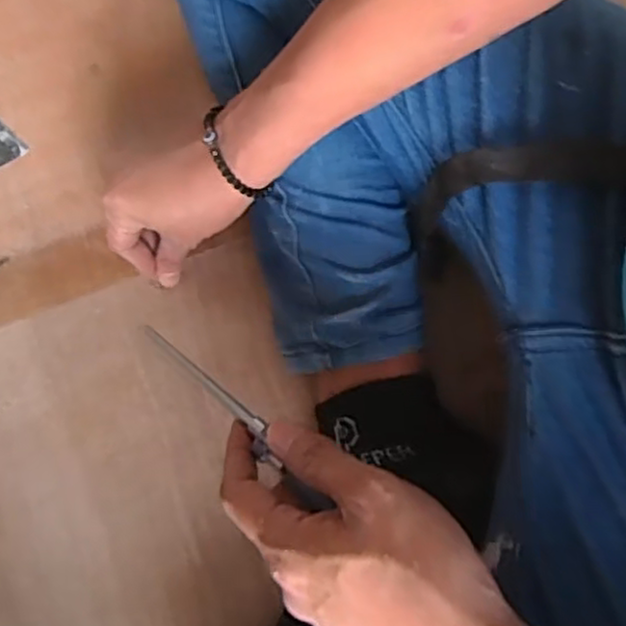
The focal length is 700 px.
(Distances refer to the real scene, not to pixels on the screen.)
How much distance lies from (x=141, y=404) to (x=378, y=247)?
0.20m

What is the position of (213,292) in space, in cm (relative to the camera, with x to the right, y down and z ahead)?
(-7.6, -1.7, 52.5)

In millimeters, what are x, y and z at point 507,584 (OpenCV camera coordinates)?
(90, 126, 365)

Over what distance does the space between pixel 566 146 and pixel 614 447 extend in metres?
0.15

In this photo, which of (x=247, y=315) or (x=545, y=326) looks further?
(x=247, y=315)

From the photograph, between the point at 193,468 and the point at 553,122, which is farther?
the point at 193,468

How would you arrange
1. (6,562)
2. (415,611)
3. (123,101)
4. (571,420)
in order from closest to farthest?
1. (415,611)
2. (571,420)
3. (6,562)
4. (123,101)

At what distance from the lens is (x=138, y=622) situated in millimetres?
473

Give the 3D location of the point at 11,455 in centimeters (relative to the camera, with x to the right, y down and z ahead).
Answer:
(-21.0, 9.7, 48.4)

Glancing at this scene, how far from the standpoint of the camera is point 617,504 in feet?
1.17

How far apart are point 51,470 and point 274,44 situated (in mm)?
324

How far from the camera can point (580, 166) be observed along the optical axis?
38.0cm

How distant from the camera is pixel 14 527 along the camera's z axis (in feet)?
1.55

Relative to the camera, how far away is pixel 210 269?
52.8 centimetres

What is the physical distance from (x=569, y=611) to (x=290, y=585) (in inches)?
5.23

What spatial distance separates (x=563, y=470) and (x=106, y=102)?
0.42 metres

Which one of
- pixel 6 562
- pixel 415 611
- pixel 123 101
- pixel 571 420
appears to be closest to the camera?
pixel 415 611

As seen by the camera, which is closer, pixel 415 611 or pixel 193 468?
pixel 415 611

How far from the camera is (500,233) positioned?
40.0cm

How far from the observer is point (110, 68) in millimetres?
548

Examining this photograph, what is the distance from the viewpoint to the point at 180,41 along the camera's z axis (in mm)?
558

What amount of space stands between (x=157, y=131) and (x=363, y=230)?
0.21m

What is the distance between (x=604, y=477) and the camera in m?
0.36
